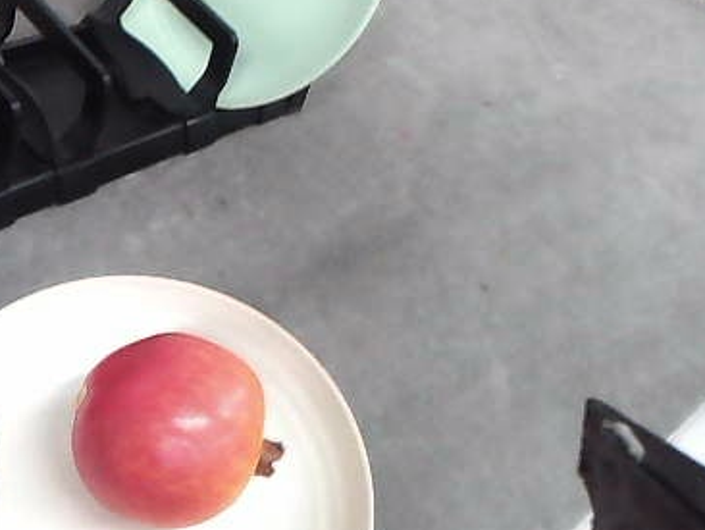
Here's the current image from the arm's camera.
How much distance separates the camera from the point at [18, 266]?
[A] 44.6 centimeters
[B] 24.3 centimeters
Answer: A
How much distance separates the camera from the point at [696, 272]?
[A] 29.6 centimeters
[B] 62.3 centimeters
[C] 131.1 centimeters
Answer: B
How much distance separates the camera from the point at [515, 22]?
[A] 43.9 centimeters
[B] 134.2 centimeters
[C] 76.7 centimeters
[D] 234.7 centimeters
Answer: C
